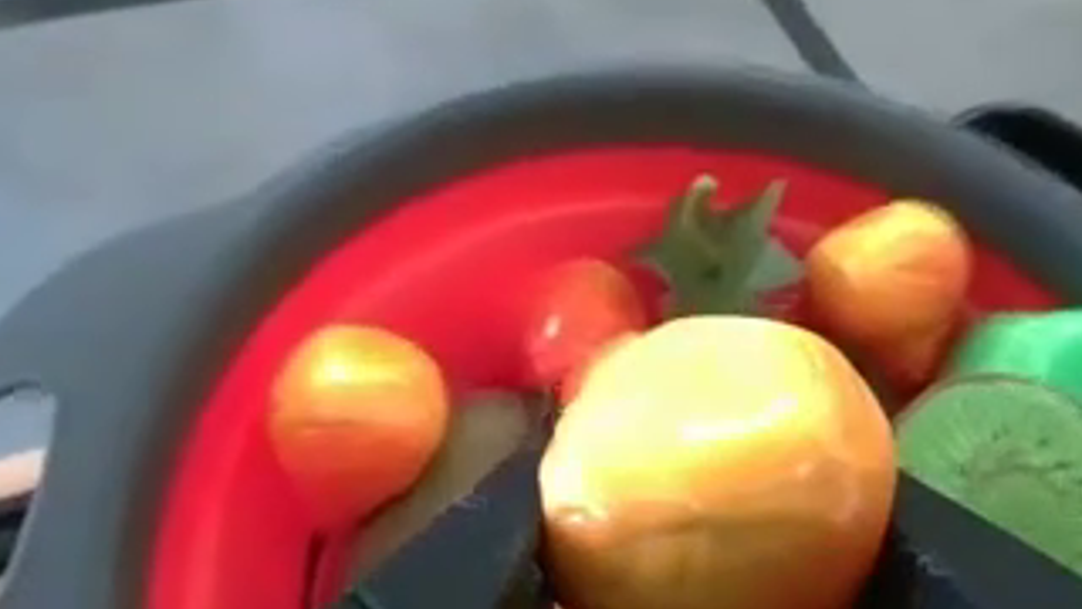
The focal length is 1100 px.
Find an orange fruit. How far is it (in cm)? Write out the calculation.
Location: (721, 458)
Edge pixels: (566, 415), (871, 568)
Size in the image = √((871 − 566)² + (568 − 415)²) = 341 px
True size ≈ 2.8 cm
Depth = focal length × true size / size in the image = 1100 × 2.8 / 341 = 9.0 cm
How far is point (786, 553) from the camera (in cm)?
8.3
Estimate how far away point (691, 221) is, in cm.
20.8
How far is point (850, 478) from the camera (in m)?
0.09
